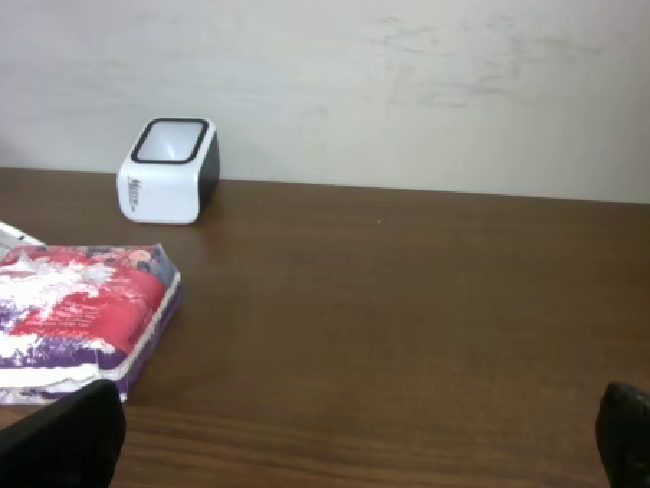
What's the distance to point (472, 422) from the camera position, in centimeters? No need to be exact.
Looks like 30 cm.
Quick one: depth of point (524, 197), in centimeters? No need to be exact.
It's about 60 cm away.
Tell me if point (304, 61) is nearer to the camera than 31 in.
yes
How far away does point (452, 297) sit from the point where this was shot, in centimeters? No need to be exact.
It's roughly 42 cm from the lens.
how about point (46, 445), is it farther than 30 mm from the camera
yes
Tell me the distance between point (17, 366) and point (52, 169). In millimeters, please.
Just about 481 mm.
